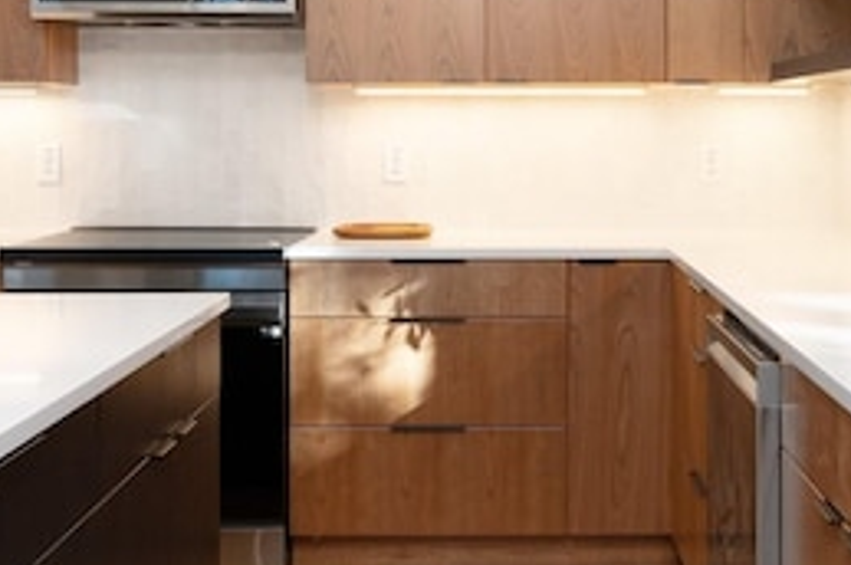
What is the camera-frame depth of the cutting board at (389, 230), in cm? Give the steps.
Edge pixels: (332, 230), (433, 230)
True size across the view ≈ 28.8 cm
Apparent size = 433 - 332 = 101 px
Focal length ≈ 1350 px
Distance = focal length * true size / apparent size = 1350 * 28.8 / 101 = 385.0 cm
